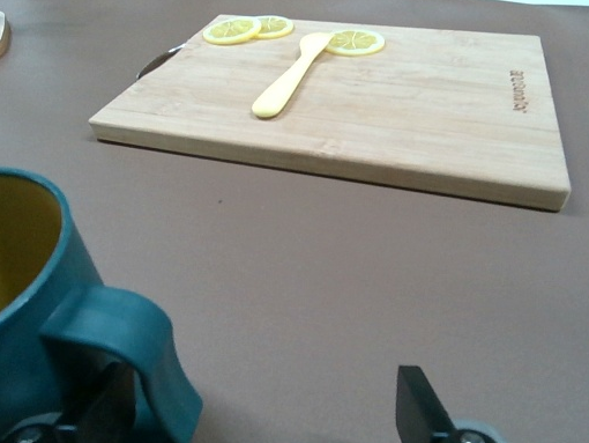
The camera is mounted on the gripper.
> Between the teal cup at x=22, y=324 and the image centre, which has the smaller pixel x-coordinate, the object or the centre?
the object
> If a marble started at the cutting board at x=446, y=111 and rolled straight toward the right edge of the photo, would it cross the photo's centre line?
no
